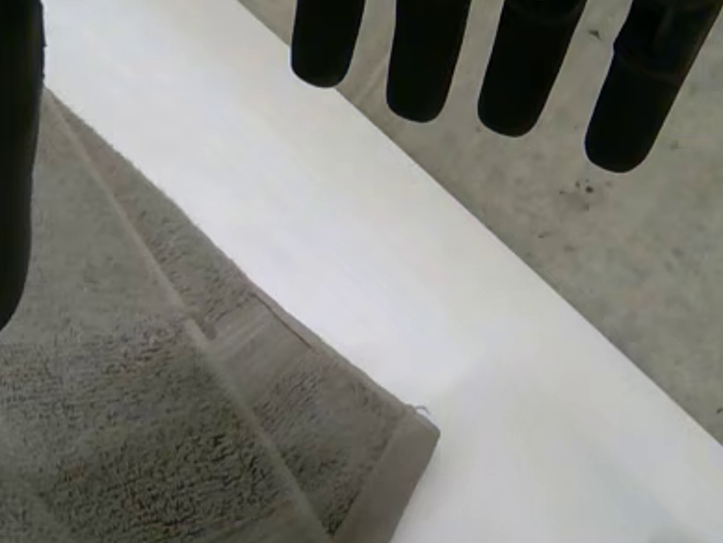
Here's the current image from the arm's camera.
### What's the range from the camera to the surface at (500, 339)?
463 mm.

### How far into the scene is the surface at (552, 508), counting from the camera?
346 mm.

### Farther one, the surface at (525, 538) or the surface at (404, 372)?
The surface at (404, 372).

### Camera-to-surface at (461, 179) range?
640 mm.

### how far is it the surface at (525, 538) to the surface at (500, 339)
167 mm.

